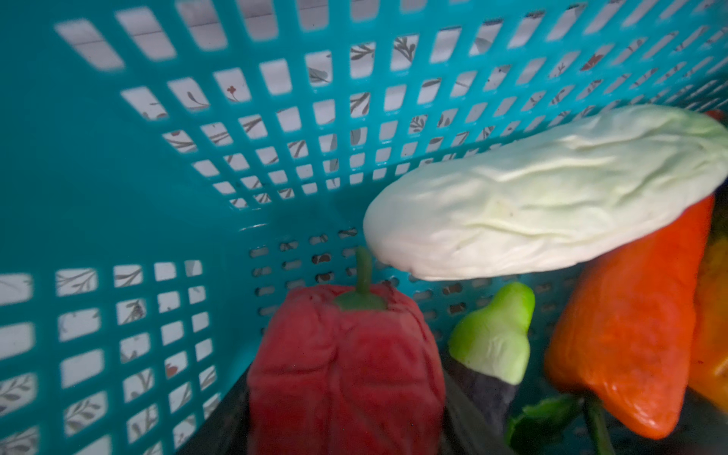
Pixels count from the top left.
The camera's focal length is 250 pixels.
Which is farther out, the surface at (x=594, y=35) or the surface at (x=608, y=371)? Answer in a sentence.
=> Ranking the surface at (x=594, y=35) and the surface at (x=608, y=371) by depth, the farther comes out as the surface at (x=608, y=371).
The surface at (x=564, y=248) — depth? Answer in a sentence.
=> The surface at (x=564, y=248) is at a depth of 85 mm.
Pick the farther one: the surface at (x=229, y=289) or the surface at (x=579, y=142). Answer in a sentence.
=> As for the surface at (x=229, y=289) and the surface at (x=579, y=142), the farther away is the surface at (x=229, y=289).
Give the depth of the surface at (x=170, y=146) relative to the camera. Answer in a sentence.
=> The surface at (x=170, y=146) is at a depth of 77 mm.
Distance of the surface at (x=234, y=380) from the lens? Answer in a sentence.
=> The range from the camera to the surface at (x=234, y=380) is 82 mm.
